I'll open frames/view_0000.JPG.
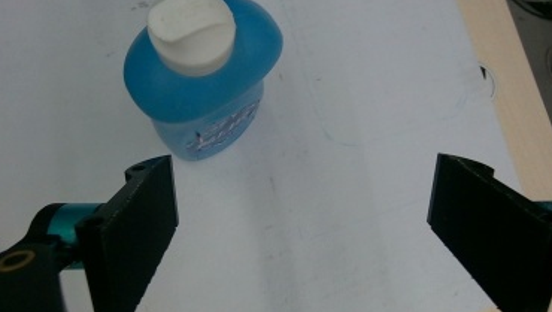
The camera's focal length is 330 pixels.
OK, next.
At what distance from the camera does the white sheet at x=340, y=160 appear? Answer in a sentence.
Relative to the camera, the white sheet at x=340, y=160 sits at a depth of 0.326 m.
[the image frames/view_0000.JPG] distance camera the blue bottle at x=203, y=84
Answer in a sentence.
The blue bottle at x=203, y=84 sits 0.139 m from the camera.
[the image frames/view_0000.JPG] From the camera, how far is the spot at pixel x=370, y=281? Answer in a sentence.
In camera coordinates, the spot at pixel x=370, y=281 has a depth of 0.316 m.
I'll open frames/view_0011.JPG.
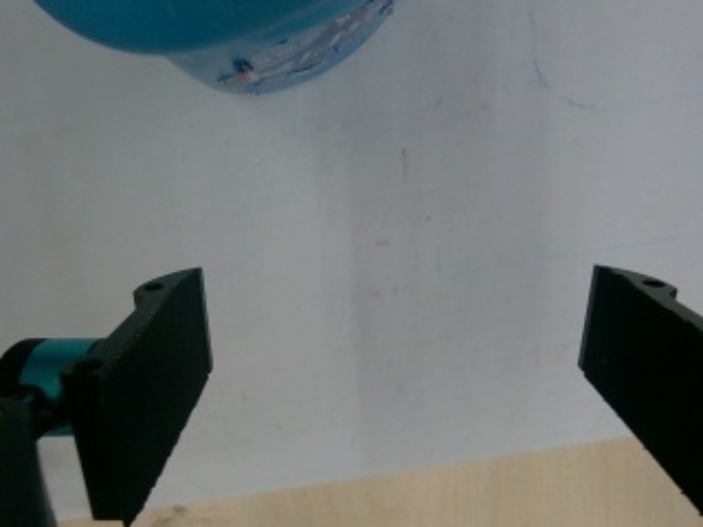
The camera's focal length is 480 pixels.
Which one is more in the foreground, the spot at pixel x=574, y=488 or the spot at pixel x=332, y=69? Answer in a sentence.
Measured from the camera, the closer of the spot at pixel x=574, y=488 and the spot at pixel x=332, y=69 is the spot at pixel x=332, y=69.
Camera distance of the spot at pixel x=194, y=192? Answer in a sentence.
The range from the camera to the spot at pixel x=194, y=192 is 0.225 m.
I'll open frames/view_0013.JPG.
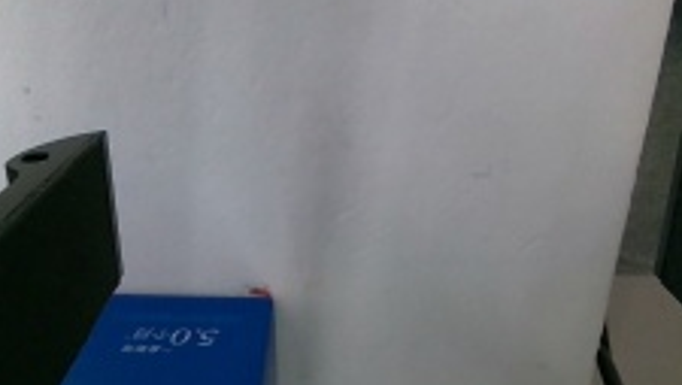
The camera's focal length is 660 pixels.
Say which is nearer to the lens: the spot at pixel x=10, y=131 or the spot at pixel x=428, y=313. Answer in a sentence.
Between the spot at pixel x=428, y=313 and the spot at pixel x=10, y=131, the nearer to the camera turns out to be the spot at pixel x=10, y=131.
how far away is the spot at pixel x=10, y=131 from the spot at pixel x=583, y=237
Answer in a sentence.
The vector from the spot at pixel x=583, y=237 to the spot at pixel x=10, y=131 has a length of 0.232 m.
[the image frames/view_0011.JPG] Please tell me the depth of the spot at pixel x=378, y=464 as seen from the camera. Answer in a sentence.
The spot at pixel x=378, y=464 is at a depth of 0.282 m.
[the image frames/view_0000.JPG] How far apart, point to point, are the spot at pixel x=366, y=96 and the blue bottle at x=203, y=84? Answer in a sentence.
The spot at pixel x=366, y=96 and the blue bottle at x=203, y=84 are 0.238 m apart.
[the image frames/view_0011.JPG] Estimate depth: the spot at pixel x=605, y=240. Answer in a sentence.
The depth at the spot at pixel x=605, y=240 is 0.250 m.
